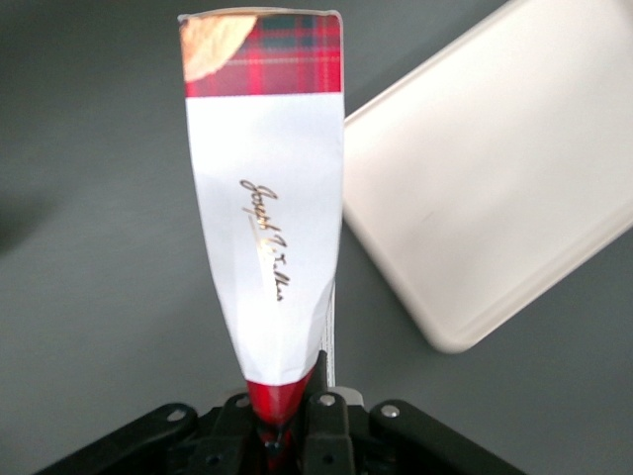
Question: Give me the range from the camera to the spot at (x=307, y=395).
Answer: Around 12.3 cm.

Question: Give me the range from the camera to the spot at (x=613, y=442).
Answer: Around 38.9 cm.

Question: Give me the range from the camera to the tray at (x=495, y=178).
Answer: Around 37.6 cm.

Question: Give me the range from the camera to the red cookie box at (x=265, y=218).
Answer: Around 9.6 cm.

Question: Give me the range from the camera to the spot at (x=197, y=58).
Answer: Around 8.8 cm.

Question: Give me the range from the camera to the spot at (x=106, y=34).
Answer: Around 35.3 cm.

